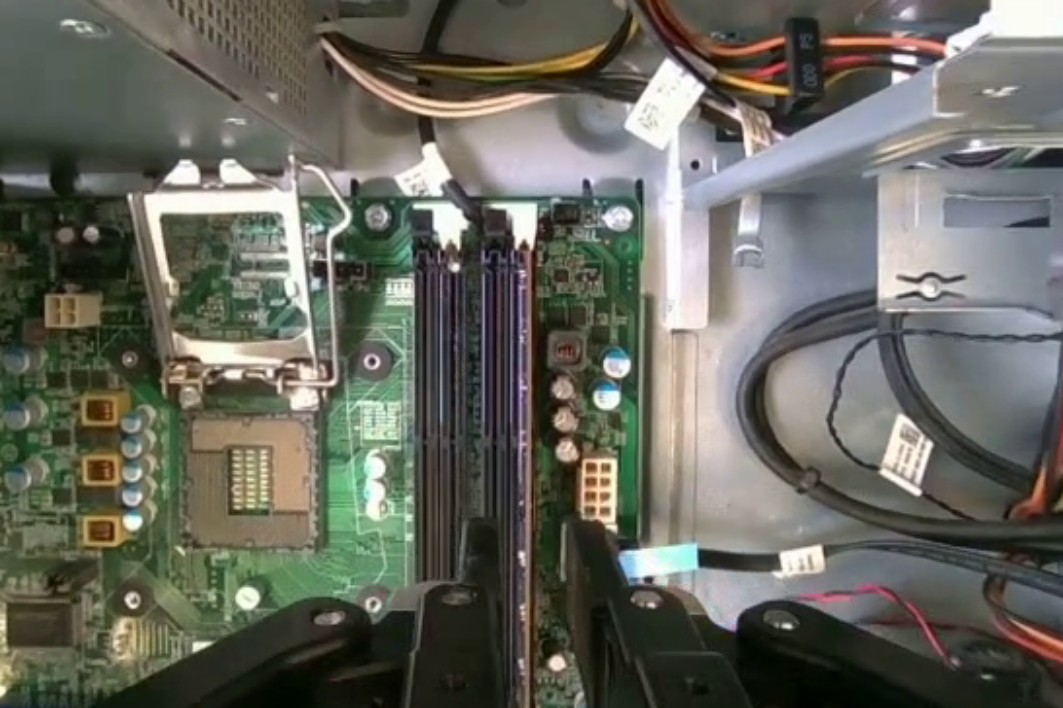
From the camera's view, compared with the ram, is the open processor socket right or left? left
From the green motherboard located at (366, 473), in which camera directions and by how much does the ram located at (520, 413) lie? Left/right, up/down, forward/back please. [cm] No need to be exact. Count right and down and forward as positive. [+4, -2, -2]
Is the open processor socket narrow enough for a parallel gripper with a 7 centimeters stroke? Yes
